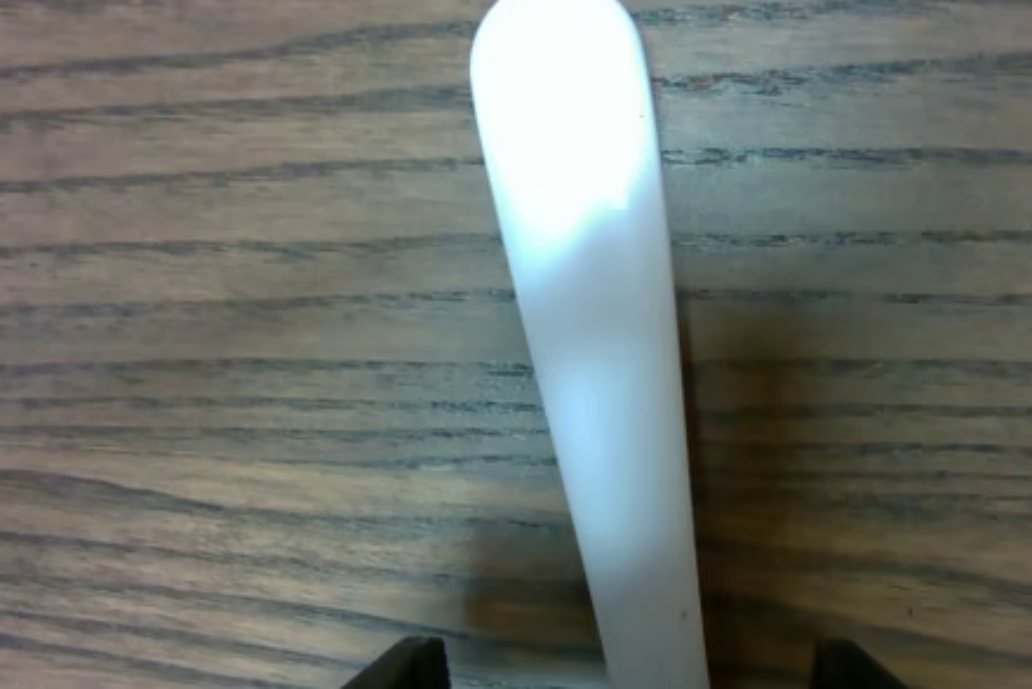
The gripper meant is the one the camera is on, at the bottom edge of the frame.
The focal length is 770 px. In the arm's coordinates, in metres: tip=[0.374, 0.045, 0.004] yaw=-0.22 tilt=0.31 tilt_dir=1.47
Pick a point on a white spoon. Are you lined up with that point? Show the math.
White spoon: at (560, 64)
Spot straight below the gripper: (614, 653)
Gap right in the picture: about -0.007 m
Gap up in the picture: about 0.076 m
Picture right, in the arm's axes = (cos(yaw), sin(yaw)) = (cos(-0.22), sin(-0.22)) = (0.976, -0.218)
Picture up, in the arm's axes = (-sin(yaw), cos(yaw)) = (0.218, 0.976)
Move = gap right * picture right + gap up * picture up = -0.007 * (0.976, -0.218) + 0.076 * (0.218, 0.976) = (0.010, 0.076) m
New position = tip + move = (0.374, 0.045) + (0.010, 0.076) = (0.384, 0.121) m
Distance to move = sqrt(0.010^2 + 0.076^2) = 0.077 m
Lined up (within 0.02 m)? 0.077 >= 0.02, so no
